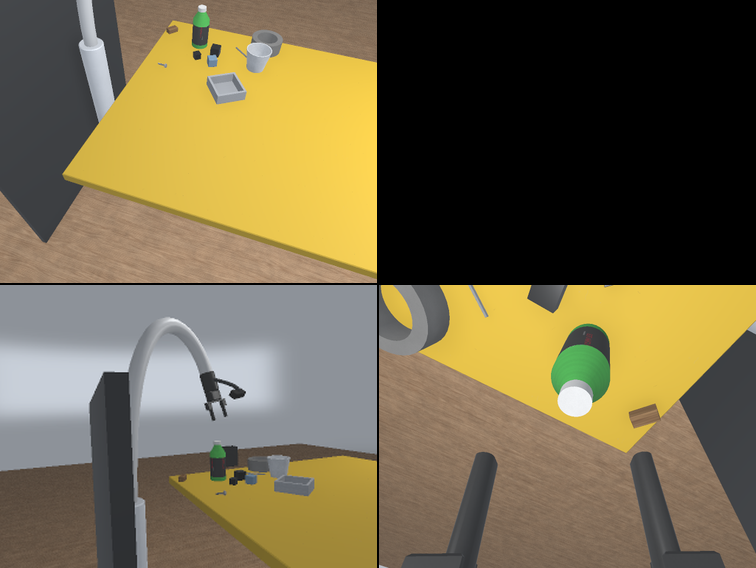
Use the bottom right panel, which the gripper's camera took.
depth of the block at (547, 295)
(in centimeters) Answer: 25.0
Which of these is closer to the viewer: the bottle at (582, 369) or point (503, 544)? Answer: bottle at (582, 369)
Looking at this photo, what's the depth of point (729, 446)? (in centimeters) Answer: 54.8
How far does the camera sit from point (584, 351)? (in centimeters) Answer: 20.9
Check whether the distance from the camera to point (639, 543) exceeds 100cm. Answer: yes
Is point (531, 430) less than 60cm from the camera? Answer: no
